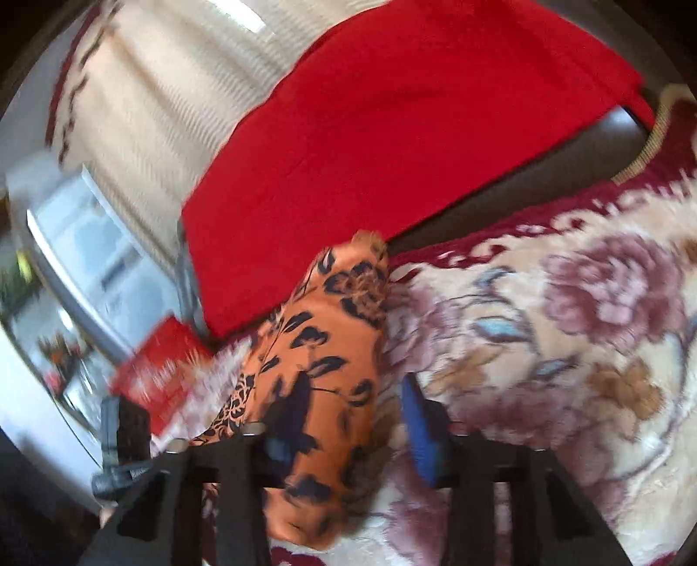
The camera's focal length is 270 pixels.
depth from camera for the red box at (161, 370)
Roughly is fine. 60 cm.
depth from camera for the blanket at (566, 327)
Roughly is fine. 14 cm.
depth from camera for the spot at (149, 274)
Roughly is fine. 113 cm.
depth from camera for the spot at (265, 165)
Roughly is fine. 54 cm.
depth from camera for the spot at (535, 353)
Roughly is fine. 15 cm.
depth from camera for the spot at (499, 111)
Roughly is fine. 27 cm.
